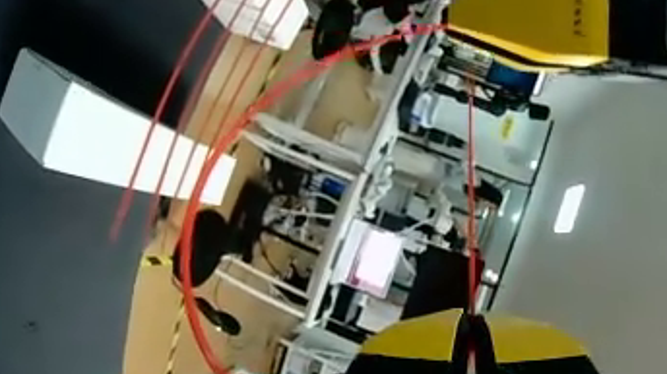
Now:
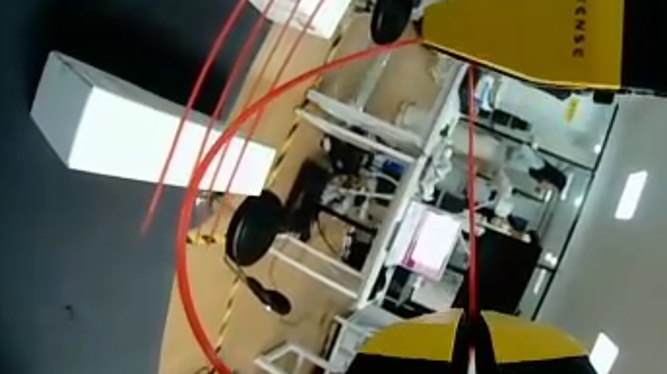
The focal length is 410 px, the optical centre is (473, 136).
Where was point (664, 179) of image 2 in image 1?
[601, 190]
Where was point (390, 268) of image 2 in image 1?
[335, 287]
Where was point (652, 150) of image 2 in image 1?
[589, 162]
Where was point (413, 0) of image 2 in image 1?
[354, 18]
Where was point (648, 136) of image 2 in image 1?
[584, 149]
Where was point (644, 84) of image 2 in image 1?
[625, 56]
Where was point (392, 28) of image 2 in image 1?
[333, 45]
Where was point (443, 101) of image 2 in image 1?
[382, 119]
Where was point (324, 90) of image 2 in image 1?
[266, 108]
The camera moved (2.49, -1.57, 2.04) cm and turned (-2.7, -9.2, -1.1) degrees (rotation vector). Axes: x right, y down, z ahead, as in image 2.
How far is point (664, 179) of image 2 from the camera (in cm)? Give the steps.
Same point in image 1: (601, 190)
Lens distortion: too large to triangulate
Estimated depth ~ 387.9 cm
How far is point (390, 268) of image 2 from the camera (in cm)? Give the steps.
Same point in image 1: (335, 287)
Lens distortion: too large to triangulate
Estimated depth ~ 208.1 cm
